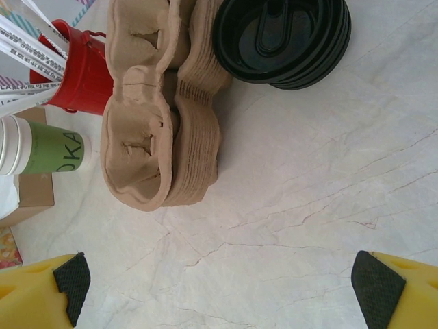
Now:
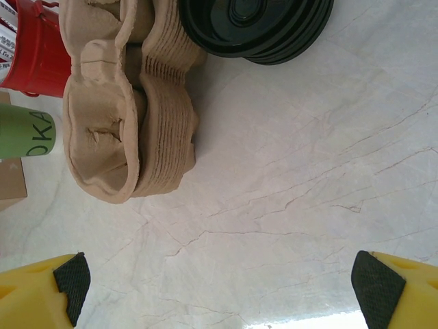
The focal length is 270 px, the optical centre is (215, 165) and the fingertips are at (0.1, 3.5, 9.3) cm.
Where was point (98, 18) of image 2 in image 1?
[138, 47]
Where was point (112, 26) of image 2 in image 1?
[149, 53]
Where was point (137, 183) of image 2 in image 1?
[168, 192]
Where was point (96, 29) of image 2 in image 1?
[136, 55]
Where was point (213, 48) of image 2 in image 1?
[241, 75]
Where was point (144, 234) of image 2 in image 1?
[165, 244]
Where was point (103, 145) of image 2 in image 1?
[135, 158]
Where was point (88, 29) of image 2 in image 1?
[129, 56]
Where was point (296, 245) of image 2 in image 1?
[313, 258]
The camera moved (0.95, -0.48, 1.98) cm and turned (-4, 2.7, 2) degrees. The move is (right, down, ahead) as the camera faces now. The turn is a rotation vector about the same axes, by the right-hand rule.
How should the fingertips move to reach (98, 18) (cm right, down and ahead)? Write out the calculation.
Same point in image 1: (138, 47)
Lens distortion: small
Corrected for the turn = (138, 47) rotated by (4, -2.7, -2) degrees = (117, 25)
Shift in x = 117 - 98 = 19 px
Pixels from centre = 117 - 215 = -98 px
Depth = (focal length * move right - pixels from centre * move ahead) / shift = (270 * 0.95 - (-98) * 1.98) / 19 = (256.5 - (-194.04)) / 19 = 450.54 / 19 = 23.7 cm
Right of the camera ≈ -10.4 cm
Down from the camera ≈ -13.0 cm
Offset = (right, down, depth) - fingertips = (-10.4, -13.0, 23.7) - (0.1, 3.5, 9.3) = (-10.5, -16.5, 14.4) cm
Would closing now pinch that exact spot? no
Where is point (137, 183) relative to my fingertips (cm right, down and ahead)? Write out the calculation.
Same point in image 1: (168, 192)
Lens distortion: small
Corrected for the turn = (168, 192) rotated by (4, -2.7, -2) degrees = (156, 175)
Shift in x = 156 - 137 = 19 px
Pixels from centre = 156 - 215 = -59 px
Depth = (focal length * move right - pixels from centre * move ahead) / shift = (270 * 0.95 - (-59) * 1.98) / 19 = (256.5 - (-116.82)) / 19 = 373.32 / 19 = 19.6 cm
Right of the camera = (x - centre x) * depth / focal length = (137 - 215) * 19.6 / 270 = -5.7 cm
Down from the camera = (y - centre y) * depth / focal length = (183 - 165) * 19.6 / 270 = 1.3 cm
Offset = (right, down, depth) - fingertips = (-5.7, 1.3, 19.6) - (0.1, 3.5, 9.3) = (-5.8, -2.2, 10.3) cm
Would closing now pinch that exact spot? no
